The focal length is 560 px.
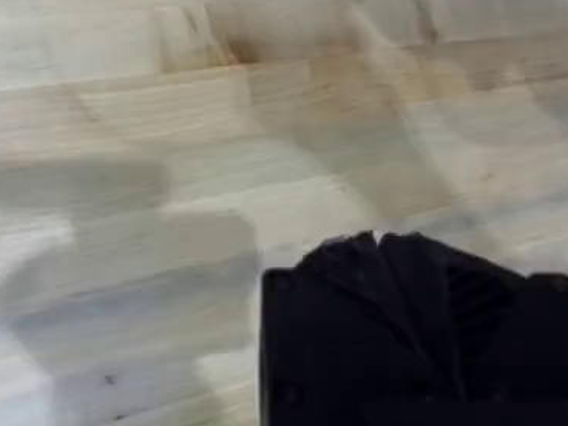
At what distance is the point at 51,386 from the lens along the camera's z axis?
14.24 inches

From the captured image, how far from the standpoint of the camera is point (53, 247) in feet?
1.184

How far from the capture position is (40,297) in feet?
1.175

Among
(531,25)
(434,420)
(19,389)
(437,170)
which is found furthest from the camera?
(531,25)

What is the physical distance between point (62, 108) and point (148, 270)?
0.123 meters

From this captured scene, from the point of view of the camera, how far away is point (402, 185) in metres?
0.468

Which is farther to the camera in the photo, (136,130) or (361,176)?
(361,176)

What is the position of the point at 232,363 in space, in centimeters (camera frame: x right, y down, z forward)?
(-3.8, 11.0, 41.1)

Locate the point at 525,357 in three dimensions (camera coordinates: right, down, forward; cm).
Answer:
(5.8, 3.5, 14.1)

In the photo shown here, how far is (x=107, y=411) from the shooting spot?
1.234 ft

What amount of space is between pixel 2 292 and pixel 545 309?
316 millimetres

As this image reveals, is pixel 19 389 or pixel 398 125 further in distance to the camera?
pixel 398 125

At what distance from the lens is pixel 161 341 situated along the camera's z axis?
1.280 ft

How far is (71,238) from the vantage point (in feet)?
1.198

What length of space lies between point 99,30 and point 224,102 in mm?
98

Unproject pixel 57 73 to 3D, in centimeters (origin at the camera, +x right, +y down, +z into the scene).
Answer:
(-14.9, -9.2, 36.0)

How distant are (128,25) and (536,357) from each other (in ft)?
1.095

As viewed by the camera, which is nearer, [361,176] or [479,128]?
[361,176]

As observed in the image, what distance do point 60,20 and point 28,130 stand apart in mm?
76

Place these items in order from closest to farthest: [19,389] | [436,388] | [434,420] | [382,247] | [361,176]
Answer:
[434,420] → [436,388] → [382,247] → [19,389] → [361,176]

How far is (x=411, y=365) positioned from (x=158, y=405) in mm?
296

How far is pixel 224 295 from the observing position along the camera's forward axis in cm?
40.8

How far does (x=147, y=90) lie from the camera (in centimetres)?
38.4
